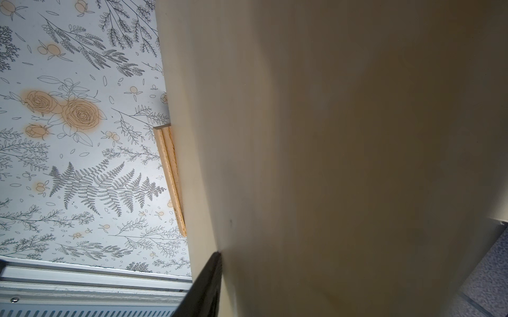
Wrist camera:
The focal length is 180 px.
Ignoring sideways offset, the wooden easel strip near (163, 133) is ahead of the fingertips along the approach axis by 18.0 cm.
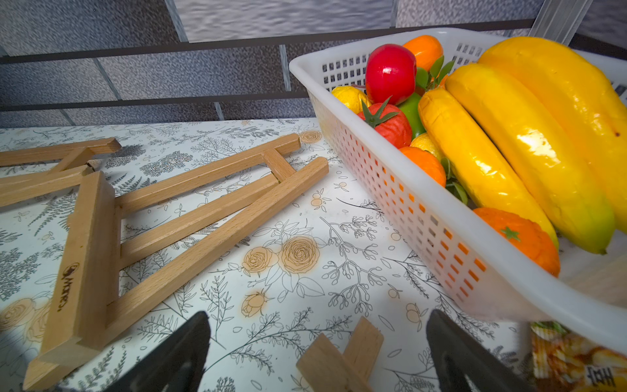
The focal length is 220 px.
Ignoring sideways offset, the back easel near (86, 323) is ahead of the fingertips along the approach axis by 3.1 cm.
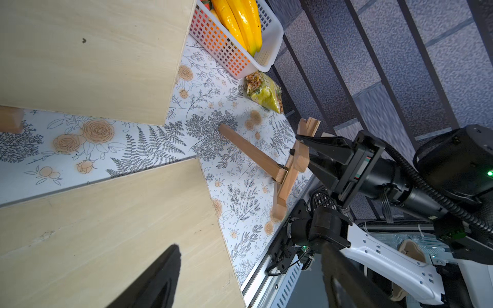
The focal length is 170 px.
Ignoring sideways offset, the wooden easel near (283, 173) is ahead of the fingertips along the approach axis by 15.2 cm.
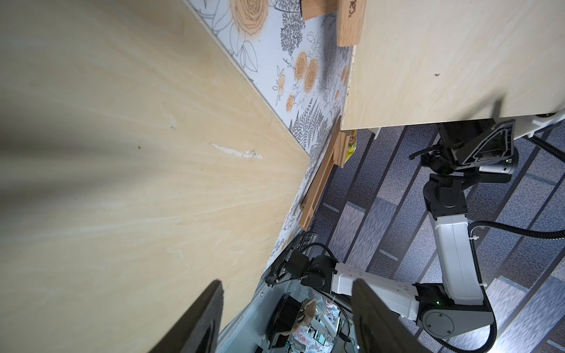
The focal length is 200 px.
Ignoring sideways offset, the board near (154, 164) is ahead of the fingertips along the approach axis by 3.5 cm.
